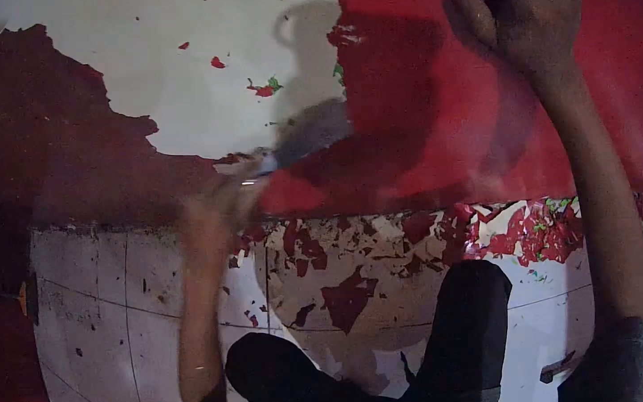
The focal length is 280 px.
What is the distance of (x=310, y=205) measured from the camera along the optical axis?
0.764 m

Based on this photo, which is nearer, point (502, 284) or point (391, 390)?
point (502, 284)

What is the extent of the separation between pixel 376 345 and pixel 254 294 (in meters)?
0.370

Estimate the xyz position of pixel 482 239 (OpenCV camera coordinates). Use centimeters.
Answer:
(44.0, 10.7, 65.6)

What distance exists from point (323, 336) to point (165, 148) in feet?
2.012

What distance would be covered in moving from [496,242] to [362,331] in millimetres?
453

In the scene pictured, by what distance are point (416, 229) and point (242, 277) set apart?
511 mm

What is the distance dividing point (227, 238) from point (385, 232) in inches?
20.54

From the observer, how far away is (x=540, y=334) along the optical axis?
0.561 meters

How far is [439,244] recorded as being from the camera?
2.270ft

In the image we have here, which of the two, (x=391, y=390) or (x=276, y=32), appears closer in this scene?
(x=276, y=32)

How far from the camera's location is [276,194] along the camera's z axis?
773 mm

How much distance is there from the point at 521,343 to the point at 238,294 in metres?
0.868

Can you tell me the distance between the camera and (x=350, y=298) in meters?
0.702

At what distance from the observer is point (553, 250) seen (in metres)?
0.627

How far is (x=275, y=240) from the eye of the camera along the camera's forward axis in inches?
30.20

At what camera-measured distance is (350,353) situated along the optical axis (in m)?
0.660

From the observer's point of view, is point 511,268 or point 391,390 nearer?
point 391,390

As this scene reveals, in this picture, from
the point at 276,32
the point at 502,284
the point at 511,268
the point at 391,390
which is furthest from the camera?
the point at 511,268

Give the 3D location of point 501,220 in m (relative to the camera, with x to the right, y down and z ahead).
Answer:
(0.516, 0.056, 0.665)

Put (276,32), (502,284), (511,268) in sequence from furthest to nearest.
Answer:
(511,268), (502,284), (276,32)

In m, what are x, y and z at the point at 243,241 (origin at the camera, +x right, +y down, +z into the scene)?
(-0.230, 0.119, 0.776)

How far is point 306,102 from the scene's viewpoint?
25.9 centimetres
